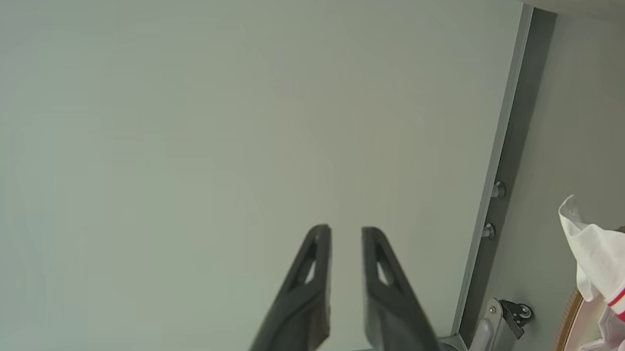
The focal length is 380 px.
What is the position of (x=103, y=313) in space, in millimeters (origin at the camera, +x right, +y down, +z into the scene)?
(-418, 276, 747)

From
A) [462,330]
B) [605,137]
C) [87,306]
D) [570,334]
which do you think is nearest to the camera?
[570,334]

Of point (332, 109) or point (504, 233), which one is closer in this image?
point (332, 109)

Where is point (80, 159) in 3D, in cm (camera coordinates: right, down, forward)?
(-37.1, -2.4, 61.8)

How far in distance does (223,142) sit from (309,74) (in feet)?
0.590

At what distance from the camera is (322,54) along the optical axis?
1.961ft

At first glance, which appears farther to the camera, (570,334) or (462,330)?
(462,330)

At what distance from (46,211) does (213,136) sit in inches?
12.34

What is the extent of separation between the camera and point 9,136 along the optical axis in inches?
23.27

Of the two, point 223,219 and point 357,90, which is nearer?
point 357,90

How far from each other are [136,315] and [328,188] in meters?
0.472

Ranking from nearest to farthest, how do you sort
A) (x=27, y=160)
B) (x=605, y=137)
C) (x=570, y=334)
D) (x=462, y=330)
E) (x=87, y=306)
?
(x=570, y=334)
(x=605, y=137)
(x=27, y=160)
(x=87, y=306)
(x=462, y=330)

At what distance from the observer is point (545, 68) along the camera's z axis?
0.647 m

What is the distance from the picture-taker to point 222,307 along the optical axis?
78.0 centimetres

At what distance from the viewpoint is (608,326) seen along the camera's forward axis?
1.306 ft

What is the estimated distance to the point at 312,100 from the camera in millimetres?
627

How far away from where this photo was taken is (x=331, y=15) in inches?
22.71

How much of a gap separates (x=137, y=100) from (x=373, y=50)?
1.227 ft

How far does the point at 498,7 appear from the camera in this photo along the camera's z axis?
0.587 meters

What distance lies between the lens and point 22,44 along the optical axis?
548mm

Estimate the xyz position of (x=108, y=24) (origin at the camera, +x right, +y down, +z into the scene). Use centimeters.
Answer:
(-28.6, -21.1, 55.4)

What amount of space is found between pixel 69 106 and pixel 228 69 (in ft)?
0.803

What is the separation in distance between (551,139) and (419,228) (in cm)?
28.9
